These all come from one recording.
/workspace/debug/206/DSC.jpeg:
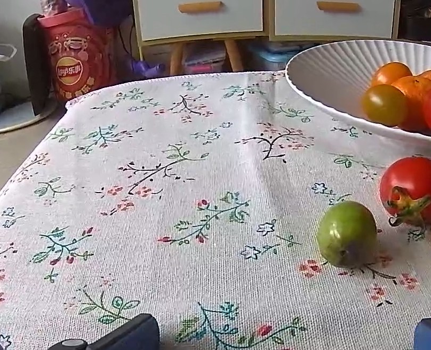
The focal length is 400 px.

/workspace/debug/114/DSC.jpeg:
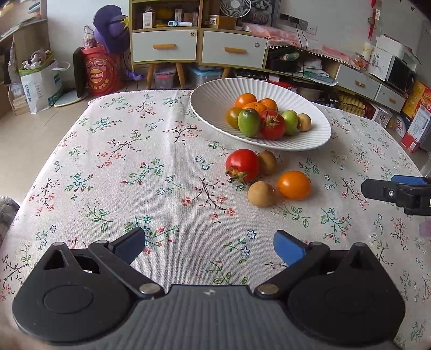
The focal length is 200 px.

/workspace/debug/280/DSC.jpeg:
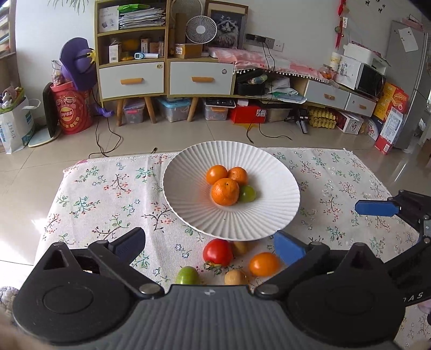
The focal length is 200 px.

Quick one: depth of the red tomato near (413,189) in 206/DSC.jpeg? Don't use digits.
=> Eighteen centimetres
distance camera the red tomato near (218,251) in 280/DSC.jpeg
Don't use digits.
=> Twenty-three centimetres
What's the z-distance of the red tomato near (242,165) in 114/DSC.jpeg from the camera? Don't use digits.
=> Twenty centimetres
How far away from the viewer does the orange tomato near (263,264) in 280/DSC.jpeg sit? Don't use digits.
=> Twenty-two centimetres
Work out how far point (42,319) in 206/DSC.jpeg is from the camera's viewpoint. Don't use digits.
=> Sixteen centimetres
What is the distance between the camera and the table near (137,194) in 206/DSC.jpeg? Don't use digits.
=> Twenty-four centimetres
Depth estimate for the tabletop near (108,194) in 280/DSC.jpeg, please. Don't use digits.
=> Thirty-one centimetres
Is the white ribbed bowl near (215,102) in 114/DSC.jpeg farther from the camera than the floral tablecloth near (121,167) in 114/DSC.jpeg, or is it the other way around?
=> The white ribbed bowl
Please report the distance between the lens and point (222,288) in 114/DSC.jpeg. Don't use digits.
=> Six centimetres
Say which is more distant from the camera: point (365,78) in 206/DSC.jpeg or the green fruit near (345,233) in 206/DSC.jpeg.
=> Point (365,78) in 206/DSC.jpeg
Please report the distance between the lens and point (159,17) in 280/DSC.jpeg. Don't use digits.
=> Seventy-two centimetres
